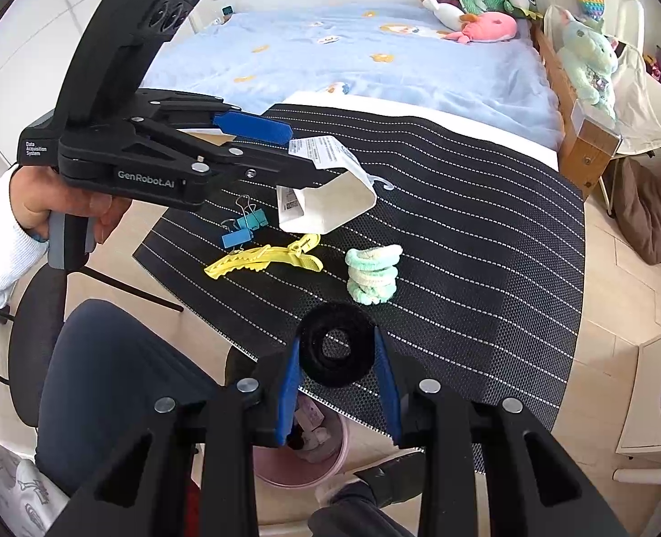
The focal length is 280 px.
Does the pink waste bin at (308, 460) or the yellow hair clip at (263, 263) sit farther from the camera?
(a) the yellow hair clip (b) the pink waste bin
(b) the pink waste bin
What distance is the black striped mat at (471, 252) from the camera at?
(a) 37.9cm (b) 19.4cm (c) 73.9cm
(b) 19.4cm
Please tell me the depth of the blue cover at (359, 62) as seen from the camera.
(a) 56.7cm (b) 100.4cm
(a) 56.7cm
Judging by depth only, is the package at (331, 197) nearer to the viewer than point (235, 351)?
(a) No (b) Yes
(b) Yes
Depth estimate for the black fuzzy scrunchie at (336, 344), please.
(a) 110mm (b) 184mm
(b) 184mm
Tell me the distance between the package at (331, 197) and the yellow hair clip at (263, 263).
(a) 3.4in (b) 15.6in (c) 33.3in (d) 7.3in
(a) 3.4in
